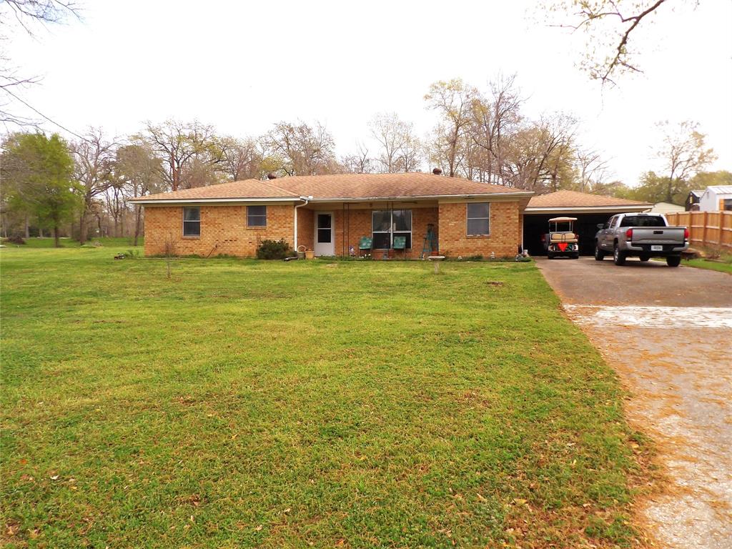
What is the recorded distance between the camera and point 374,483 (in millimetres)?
2477

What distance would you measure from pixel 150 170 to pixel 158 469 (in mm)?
47171

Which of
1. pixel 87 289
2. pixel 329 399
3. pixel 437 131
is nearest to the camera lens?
pixel 329 399

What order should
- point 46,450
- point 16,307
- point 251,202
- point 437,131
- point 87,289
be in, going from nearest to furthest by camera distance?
point 46,450, point 16,307, point 87,289, point 251,202, point 437,131

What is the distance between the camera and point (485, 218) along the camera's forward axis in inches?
681

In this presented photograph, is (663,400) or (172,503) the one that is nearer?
(172,503)

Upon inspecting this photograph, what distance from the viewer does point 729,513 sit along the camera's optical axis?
2.23m

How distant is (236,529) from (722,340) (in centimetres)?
593

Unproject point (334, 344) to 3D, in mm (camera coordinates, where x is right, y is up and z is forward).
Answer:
(-370, -838, 5148)

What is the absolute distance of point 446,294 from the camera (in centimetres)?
872

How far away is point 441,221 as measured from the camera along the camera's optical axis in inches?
688

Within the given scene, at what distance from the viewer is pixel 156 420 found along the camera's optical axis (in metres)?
3.25

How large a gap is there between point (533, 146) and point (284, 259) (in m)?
29.4

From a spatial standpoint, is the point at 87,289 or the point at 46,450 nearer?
the point at 46,450

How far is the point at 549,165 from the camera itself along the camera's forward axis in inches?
1505

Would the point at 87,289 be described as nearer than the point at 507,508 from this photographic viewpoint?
No

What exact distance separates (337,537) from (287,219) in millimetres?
16544

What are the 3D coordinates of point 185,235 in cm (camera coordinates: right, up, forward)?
(-789, 170, 1892)

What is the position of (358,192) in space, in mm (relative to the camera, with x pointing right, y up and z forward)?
(-321, 3496, 18484)

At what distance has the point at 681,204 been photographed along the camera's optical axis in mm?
52406

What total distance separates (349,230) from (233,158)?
31.3 m

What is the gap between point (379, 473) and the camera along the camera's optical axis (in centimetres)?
257

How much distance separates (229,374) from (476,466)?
8.29 ft
